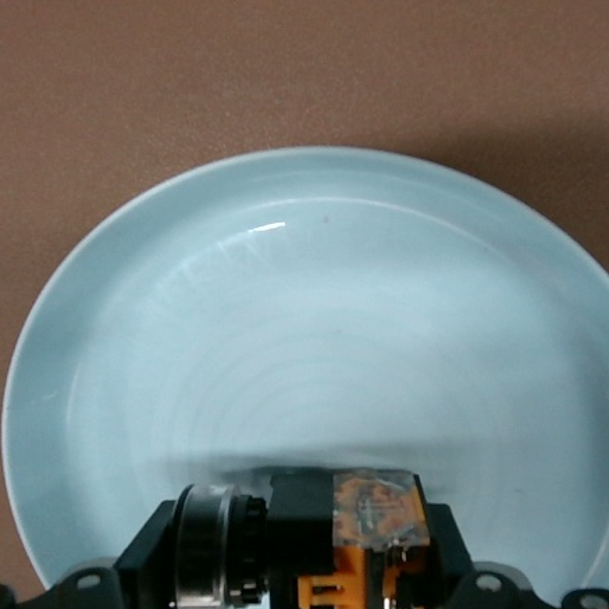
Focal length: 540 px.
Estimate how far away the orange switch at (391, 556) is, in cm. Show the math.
Actual size ≈ 2.3 cm
Edges: (333, 536), (423, 568)
Size in pixels = √((423 - 333)² + (568 - 536)²) = 96 px
Distance = focal length · actual size / size in pixels = 540 · 2.3 / 96 = 12.9 cm
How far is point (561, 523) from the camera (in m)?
0.150
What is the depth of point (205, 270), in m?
0.146
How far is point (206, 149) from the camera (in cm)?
14.3
